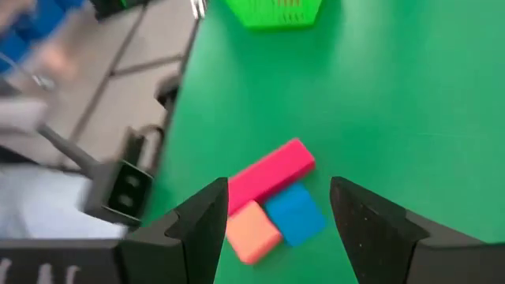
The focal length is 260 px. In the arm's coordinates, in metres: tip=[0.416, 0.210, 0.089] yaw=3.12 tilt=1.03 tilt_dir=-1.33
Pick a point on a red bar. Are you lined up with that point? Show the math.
Red bar: at (269, 175)
Spot straight below the gripper: (319, 237)
Offset right in the picture ≈ -0.026 m
Offset up in the picture ≈ 0.042 m
Picture right, in the arm's axes = (cos(yaw), sin(yaw)) = (cos(3.12), sin(3.12)) = (-1.000, 0.022)
Picture up, in the arm's axes = (-sin(yaw), cos(yaw)) = (-0.022, -1.000)
Move = offset right × picture right + offset up × picture up = -0.026 × (-1.000, 0.022) + 0.042 × (-0.022, -1.000) = (0.025, -0.043) m
Goal = tip + move = (0.416, 0.210) + (0.025, -0.043) = (0.441, 0.167) m
Distance to move = √(0.025² + (-0.043)²) = 0.050 m
Lined up (within 0.02 m)? 0.050 ≥ 0.02, so no
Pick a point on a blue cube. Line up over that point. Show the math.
Blue cube: at (294, 213)
Spot straight below the gripper: (319, 237)
Offset right in the picture ≈ -0.010 m
Offset up in the picture ≈ 0.012 m
Picture right, in the arm's axes = (cos(yaw), sin(yaw)) = (cos(3.12), sin(3.12)) = (-1.000, 0.022)
Picture up, in the arm's axes = (-sin(yaw), cos(yaw)) = (-0.022, -1.000)
Move = offset right × picture right + offset up × picture up = -0.010 × (-1.000, 0.022) + 0.012 × (-0.022, -1.000) = (0.010, -0.012) m
Goal = tip + move = (0.416, 0.210) + (0.010, -0.012) = (0.426, 0.198) m
Distance to move = √(0.010² + (-0.012)²) = 0.016 m
Lined up before moving (within 0.02 m)? 0.016 < 0.02, so yes
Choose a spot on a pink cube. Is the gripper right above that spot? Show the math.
Pink cube: at (252, 231)
Spot straight below the gripper: (319, 237)
Offset right in the picture ≈ -0.040 m
Offset up in the picture ≈ 0.003 m
Picture right, in the arm's axes = (cos(yaw), sin(yaw)) = (cos(3.12), sin(3.12)) = (-1.000, 0.022)
Picture up, in the arm's axes = (-sin(yaw), cos(yaw)) = (-0.022, -1.000)
Move = offset right × picture right + offset up × picture up = -0.040 × (-1.000, 0.022) + 0.003 × (-0.022, -1.000) = (0.040, -0.004) m
Goal = tip + move = (0.416, 0.210) + (0.040, -0.004) = (0.456, 0.206) m
Distance to move = √(0.040² + (-0.004)²) = 0.040 m
Lined up (within 0.02 m)? 0.040 ≥ 0.02, so no
